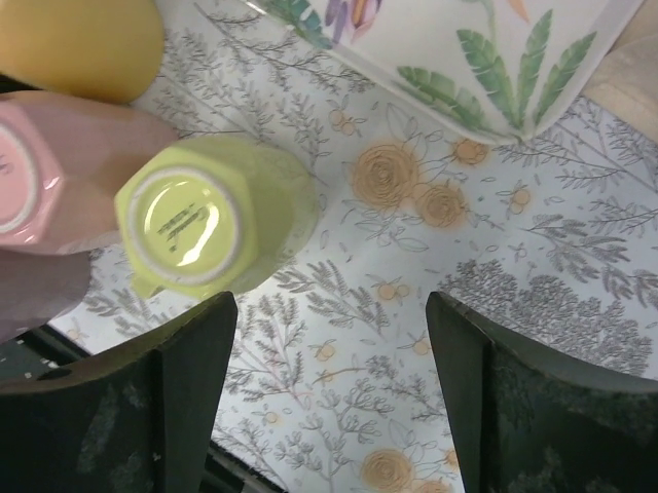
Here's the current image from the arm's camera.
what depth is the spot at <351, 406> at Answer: approximately 11.6 inches
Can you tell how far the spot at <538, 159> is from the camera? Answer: approximately 9.9 inches
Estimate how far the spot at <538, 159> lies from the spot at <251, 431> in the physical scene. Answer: approximately 10.9 inches
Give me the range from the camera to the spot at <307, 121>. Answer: approximately 10.1 inches
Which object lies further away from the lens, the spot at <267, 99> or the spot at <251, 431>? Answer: the spot at <251, 431>
